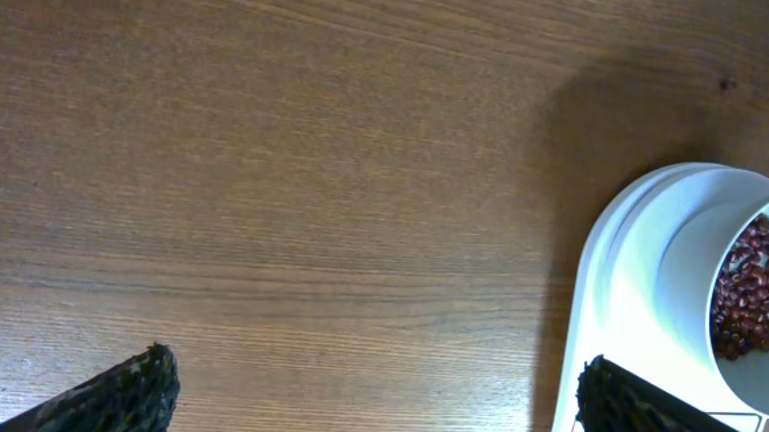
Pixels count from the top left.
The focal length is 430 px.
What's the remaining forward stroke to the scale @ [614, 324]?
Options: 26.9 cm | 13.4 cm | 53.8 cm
13.4 cm
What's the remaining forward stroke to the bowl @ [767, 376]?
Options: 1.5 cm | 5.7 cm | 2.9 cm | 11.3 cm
11.3 cm
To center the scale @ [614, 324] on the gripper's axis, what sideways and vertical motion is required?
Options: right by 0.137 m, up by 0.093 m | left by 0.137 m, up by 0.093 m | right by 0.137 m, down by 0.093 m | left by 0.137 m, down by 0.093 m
right by 0.137 m, down by 0.093 m
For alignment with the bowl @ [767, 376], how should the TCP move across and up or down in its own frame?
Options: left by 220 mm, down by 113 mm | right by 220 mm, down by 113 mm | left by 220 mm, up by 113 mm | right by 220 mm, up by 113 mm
right by 220 mm, down by 113 mm
